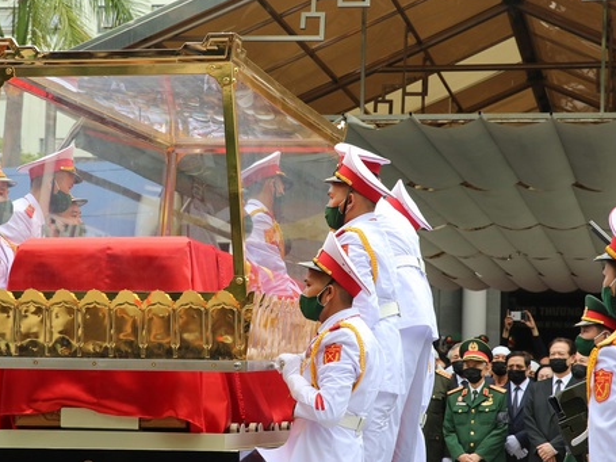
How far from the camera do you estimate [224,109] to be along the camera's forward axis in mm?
5483

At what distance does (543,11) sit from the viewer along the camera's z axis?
481 inches

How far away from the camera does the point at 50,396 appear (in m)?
5.34

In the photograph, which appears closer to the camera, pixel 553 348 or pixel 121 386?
pixel 121 386

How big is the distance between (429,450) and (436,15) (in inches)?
170

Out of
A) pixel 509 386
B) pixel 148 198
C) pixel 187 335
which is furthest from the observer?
pixel 509 386

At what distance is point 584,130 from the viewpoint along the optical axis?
425 inches

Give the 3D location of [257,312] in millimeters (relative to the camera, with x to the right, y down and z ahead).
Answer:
(-215, 348, 5394)

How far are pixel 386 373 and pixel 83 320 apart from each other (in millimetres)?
1783

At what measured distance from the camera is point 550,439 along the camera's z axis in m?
9.72

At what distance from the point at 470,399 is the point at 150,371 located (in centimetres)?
511

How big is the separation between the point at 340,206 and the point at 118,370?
6.13 feet

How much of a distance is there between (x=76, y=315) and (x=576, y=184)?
27.5 feet

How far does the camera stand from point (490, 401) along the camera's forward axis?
9.86m

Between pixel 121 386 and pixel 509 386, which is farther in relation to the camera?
pixel 509 386

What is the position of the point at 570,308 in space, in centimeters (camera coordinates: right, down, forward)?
(467, 137, 2247)

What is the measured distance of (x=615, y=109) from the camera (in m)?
13.0

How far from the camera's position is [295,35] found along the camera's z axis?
10.6 meters

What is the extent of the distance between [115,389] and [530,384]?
5.42m

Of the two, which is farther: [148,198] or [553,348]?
[553,348]

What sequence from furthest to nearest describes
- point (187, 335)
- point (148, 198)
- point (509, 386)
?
1. point (509, 386)
2. point (148, 198)
3. point (187, 335)

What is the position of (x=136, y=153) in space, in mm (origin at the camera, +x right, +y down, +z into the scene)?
(-870, -390, 6372)

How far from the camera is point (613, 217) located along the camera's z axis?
5089 mm
